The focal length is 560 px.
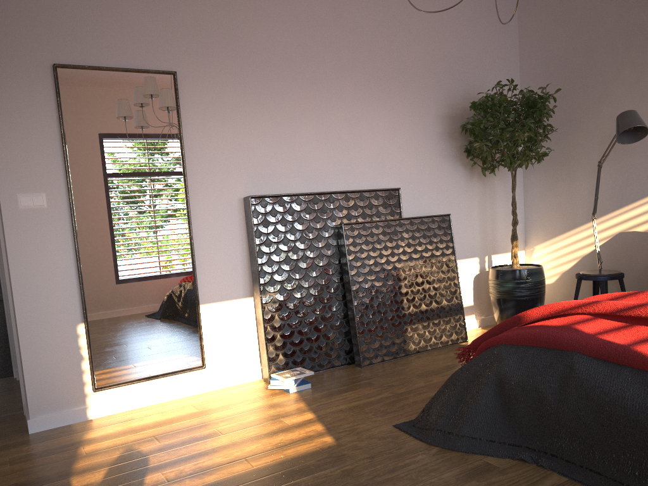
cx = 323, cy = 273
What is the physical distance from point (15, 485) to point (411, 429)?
1.83m

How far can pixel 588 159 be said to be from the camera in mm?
4520

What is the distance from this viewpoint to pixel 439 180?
180 inches

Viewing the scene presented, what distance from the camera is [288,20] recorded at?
3.79 meters

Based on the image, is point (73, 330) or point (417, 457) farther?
point (73, 330)

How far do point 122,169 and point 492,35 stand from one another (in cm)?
334

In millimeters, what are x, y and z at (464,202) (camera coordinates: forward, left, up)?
(4730, -1189, 600)

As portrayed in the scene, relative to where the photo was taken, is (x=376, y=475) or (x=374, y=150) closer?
(x=376, y=475)

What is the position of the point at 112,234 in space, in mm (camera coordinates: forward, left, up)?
(3276, 1238, 230)

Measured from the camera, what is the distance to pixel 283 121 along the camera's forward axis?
150 inches

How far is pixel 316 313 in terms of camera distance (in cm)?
389

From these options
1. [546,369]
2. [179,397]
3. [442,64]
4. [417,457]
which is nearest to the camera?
[546,369]

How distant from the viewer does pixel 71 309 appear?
3.20 meters

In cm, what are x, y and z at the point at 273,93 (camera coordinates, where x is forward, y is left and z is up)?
(377, 34, 121)

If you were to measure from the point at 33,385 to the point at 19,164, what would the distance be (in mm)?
1218

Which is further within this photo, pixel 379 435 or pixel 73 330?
pixel 73 330

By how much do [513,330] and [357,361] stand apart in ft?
4.74

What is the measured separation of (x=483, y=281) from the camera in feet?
16.1

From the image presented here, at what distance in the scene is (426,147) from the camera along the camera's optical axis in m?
4.48

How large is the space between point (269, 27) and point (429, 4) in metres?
1.45

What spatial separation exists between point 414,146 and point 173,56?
76.6 inches

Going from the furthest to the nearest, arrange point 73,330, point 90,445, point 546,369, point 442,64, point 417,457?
point 442,64 > point 73,330 > point 90,445 > point 417,457 > point 546,369

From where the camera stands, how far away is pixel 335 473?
239cm
